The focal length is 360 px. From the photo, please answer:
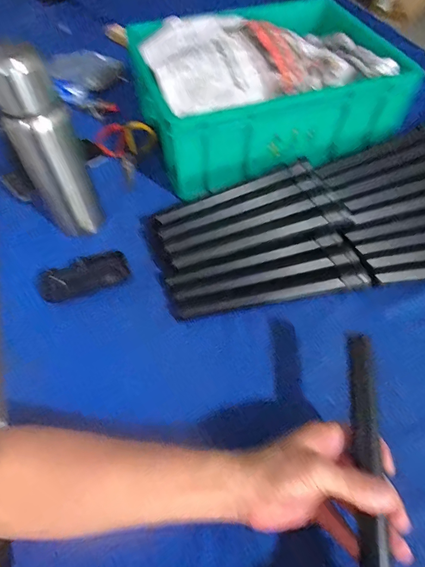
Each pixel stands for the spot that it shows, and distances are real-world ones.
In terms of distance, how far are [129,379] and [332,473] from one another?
0.240 meters

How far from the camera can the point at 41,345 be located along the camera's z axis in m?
0.441

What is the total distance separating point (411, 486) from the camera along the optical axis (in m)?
0.350

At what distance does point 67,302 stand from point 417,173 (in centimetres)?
54.0

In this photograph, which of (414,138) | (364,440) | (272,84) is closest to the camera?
(364,440)

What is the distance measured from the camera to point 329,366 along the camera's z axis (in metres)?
0.422

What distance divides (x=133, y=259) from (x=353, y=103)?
391 mm

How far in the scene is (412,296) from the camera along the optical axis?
0.468 metres

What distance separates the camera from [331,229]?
1.621ft

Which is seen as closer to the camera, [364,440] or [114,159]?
[364,440]

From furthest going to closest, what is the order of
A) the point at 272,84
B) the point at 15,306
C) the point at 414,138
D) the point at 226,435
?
1. the point at 414,138
2. the point at 272,84
3. the point at 15,306
4. the point at 226,435

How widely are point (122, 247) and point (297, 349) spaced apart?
0.884ft

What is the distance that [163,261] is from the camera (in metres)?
0.480

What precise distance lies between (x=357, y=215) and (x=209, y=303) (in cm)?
25.1

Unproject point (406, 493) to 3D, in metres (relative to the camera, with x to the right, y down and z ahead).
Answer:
(0.185, 0.201, 0.347)

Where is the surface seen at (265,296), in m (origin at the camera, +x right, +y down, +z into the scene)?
(0.069, 0.016, 0.468)

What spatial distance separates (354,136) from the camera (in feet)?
1.901

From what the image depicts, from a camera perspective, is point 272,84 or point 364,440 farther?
point 272,84

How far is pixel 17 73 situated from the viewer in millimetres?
351

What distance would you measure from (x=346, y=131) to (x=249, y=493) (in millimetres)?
527

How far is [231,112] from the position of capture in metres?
0.468

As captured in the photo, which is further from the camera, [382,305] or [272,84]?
[272,84]

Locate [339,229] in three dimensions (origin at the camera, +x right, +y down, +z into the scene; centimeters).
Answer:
(17.9, -7.6, 50.3)
